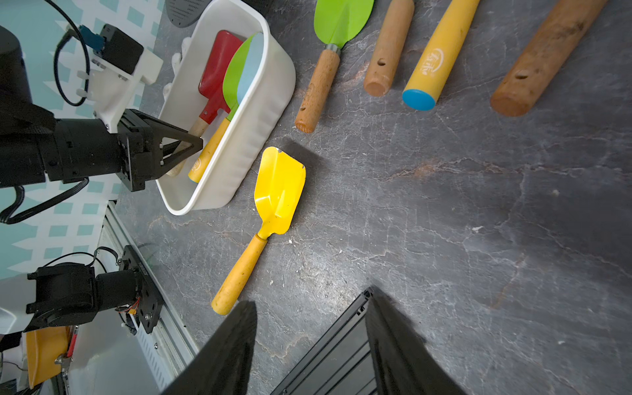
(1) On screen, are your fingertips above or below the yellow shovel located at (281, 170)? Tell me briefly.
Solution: In the picture, the fingertips are below the yellow shovel located at (281, 170).
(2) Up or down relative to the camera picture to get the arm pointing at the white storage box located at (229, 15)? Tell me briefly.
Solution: It's up.
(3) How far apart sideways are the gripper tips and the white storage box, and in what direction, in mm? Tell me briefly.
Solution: From here, 106 millimeters left.
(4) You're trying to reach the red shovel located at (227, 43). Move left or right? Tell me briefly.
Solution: Going by the photo, left.
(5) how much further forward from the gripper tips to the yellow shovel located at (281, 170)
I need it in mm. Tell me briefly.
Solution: Around 173 millimeters to go.
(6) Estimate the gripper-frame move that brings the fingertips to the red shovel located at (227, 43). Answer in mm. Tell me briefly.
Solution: Go 115 millimeters left, 121 millimeters up and 283 millimeters forward.
